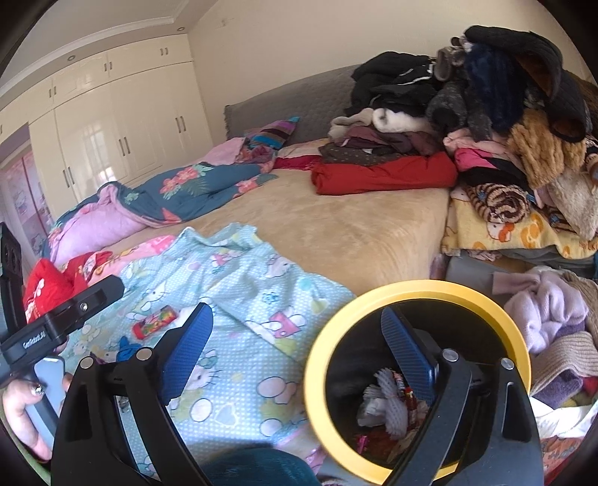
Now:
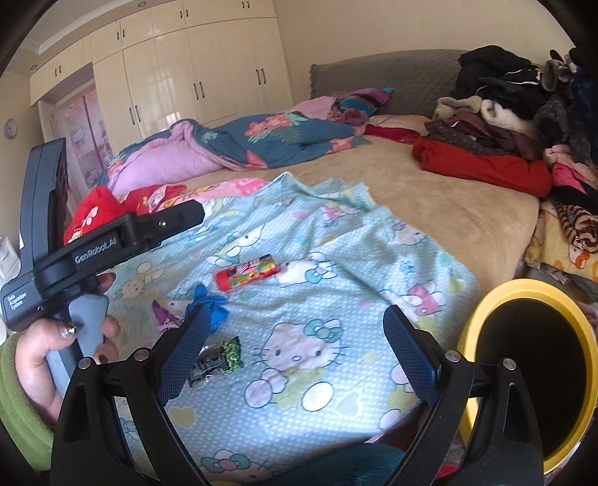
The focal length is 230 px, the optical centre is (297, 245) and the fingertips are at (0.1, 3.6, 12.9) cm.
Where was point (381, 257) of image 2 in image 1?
[251, 293]
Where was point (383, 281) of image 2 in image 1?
[245, 313]
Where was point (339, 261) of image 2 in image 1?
[217, 302]
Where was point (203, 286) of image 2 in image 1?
[126, 337]
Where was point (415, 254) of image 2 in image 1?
[282, 283]
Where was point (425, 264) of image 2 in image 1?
[288, 292]
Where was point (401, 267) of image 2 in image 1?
[263, 299]
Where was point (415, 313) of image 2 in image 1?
[274, 336]
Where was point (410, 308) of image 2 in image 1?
[270, 333]
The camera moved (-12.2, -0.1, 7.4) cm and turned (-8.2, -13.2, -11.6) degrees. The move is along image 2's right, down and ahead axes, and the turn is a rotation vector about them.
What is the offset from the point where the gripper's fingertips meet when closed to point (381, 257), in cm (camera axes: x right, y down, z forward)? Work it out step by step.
Match in image 1: (251, 293)
Lens distortion: too large to triangulate
Depth: about 32.1 cm
Right of the camera: about 12.3 cm
Down from the camera: about 1.8 cm
Offset = (right, down, depth) - fingertips = (12.3, 1.8, 32.1) - (0.1, 3.6, 12.9) = (12.2, -1.8, 19.2) cm
Between the fingers? no
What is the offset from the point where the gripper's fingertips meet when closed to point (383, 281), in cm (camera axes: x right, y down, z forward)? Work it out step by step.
Match in image 1: (245, 313)
Lens distortion: too large to triangulate
Depth: about 27.3 cm
Right of the camera: about 10.8 cm
Down from the camera: about 4.5 cm
Offset = (right, down, depth) - fingertips = (10.8, 4.5, 27.3) - (0.1, 3.6, 12.9) = (10.7, 0.9, 14.4) cm
Between the fingers? no
